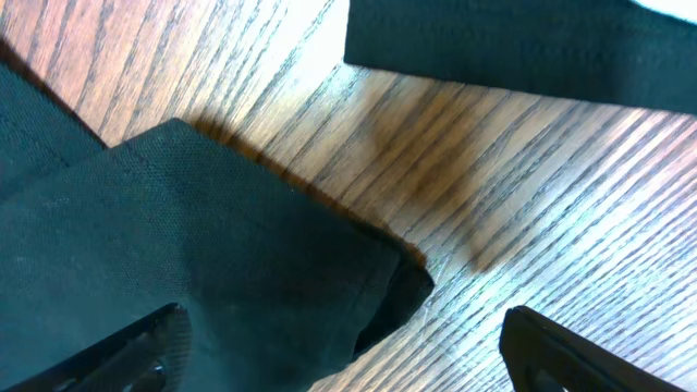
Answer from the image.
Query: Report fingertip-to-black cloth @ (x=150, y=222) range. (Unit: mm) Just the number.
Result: 67
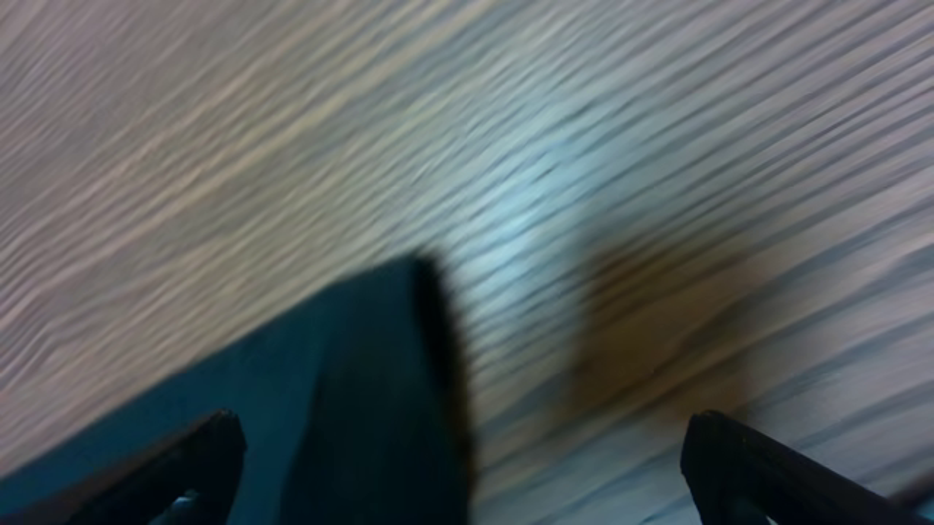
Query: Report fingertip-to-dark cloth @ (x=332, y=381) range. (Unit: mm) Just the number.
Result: 53
